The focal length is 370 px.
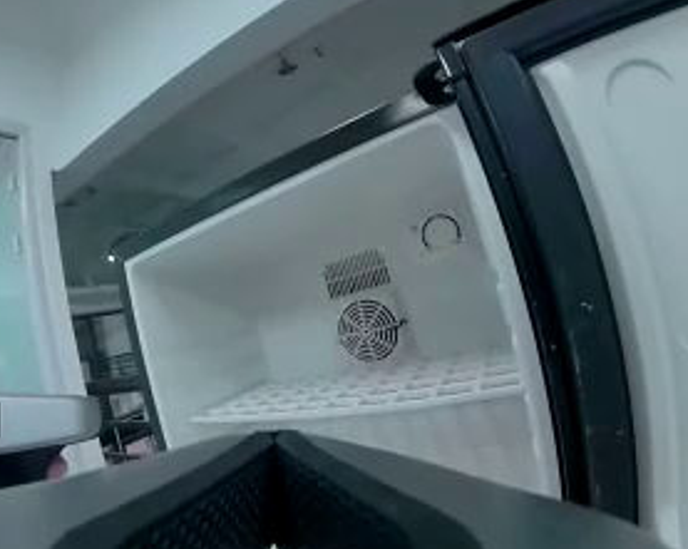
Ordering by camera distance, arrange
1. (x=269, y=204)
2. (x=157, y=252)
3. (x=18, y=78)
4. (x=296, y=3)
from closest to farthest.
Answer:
(x=269, y=204)
(x=157, y=252)
(x=296, y=3)
(x=18, y=78)

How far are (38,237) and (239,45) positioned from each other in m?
1.24

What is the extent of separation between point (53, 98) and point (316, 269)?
203.6 centimetres

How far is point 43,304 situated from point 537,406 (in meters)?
1.83

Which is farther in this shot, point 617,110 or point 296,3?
point 296,3

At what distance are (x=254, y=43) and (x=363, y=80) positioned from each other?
4.511ft

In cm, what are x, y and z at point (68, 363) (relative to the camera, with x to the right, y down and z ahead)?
(-121.5, 41.8, 138.4)

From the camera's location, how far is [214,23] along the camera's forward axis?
1.15 meters

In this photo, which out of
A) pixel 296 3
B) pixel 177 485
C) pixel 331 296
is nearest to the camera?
pixel 177 485

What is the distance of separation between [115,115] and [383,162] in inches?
62.91

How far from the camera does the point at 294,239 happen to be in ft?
1.34

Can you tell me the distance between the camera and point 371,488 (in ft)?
0.26

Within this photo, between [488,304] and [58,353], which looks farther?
[58,353]

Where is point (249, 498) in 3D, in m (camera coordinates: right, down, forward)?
(-0.024, 0.060, 0.090)

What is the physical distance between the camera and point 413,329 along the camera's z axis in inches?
17.39

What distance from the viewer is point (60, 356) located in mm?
1361

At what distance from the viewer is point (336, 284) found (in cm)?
47.4

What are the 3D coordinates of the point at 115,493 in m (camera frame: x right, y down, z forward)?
(-0.047, 0.048, 0.065)

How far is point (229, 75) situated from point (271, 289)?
1.19 meters

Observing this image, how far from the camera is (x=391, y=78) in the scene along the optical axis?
2336 mm

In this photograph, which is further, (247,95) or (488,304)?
(247,95)

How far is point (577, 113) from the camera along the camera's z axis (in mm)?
154

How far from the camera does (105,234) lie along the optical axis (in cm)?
321.6
